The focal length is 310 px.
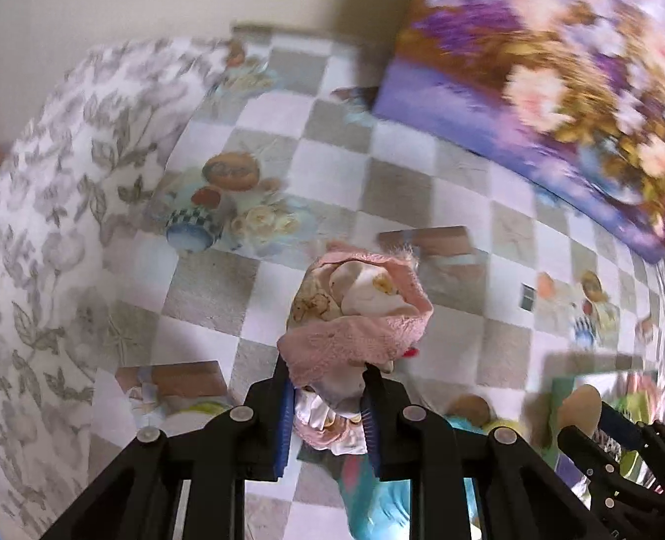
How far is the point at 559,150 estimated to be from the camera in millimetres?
252

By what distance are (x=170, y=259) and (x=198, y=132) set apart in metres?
0.130

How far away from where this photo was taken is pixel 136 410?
0.185m

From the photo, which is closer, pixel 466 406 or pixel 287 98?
pixel 466 406

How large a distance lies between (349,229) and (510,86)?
0.215 m

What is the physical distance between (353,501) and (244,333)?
14.0cm

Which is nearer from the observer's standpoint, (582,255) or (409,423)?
(409,423)

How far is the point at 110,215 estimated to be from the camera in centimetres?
22.1

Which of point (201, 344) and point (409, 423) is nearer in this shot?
point (409, 423)

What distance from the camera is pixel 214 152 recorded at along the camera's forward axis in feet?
0.819

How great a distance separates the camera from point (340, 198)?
0.835 feet

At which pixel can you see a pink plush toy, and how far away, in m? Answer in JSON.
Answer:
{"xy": [356, 318], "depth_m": 0.106}

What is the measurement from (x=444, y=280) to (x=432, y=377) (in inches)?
3.24

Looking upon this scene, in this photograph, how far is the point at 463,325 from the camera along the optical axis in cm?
24.2

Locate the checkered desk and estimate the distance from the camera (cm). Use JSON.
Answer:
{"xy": [206, 285], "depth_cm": 22.0}

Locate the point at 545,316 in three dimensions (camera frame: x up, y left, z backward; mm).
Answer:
(-47, -222, -258)

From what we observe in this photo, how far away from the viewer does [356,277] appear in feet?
0.376

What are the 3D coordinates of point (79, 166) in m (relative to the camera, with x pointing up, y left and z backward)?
(0.114, 0.268, -0.227)

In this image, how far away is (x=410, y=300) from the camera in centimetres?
11.0
